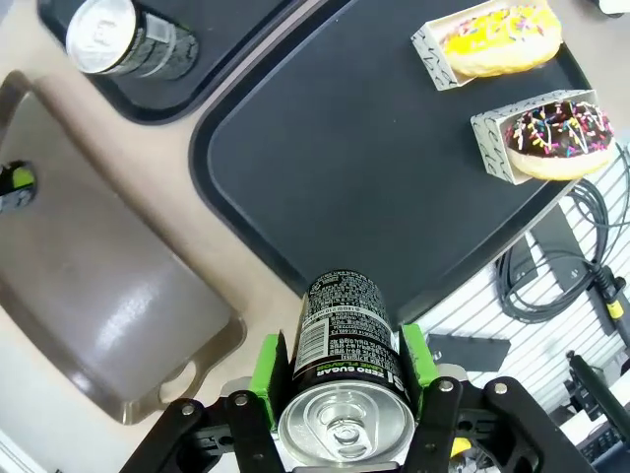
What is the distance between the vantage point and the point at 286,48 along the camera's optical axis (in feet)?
0.825

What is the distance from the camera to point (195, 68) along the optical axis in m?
0.252

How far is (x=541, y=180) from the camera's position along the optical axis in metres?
0.296

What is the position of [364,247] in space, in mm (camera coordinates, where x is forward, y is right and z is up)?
(307, 50, -3)

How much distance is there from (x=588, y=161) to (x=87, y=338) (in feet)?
1.675

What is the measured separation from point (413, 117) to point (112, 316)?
0.351 meters

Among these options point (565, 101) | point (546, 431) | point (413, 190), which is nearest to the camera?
point (546, 431)

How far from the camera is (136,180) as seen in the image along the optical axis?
281 mm

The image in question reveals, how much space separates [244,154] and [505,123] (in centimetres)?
20.7

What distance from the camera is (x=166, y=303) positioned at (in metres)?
0.328

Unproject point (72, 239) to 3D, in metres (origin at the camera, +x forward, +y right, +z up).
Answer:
(0.302, -0.233, 0.004)

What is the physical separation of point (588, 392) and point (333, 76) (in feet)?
1.579

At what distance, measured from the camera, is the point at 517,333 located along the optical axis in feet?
1.433

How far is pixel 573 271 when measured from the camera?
14.56 inches

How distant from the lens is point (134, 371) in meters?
0.362

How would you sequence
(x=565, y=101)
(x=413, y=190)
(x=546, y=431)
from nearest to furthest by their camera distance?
(x=546, y=431), (x=565, y=101), (x=413, y=190)

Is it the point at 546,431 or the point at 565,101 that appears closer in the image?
the point at 546,431

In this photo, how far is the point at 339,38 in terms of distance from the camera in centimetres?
25.2

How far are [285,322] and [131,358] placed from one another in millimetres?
187

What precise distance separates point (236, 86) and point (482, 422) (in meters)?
0.269

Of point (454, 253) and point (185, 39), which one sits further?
point (454, 253)

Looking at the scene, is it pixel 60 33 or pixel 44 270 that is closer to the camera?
pixel 60 33

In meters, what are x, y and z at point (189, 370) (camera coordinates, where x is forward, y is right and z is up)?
(0.354, -0.127, -0.135)
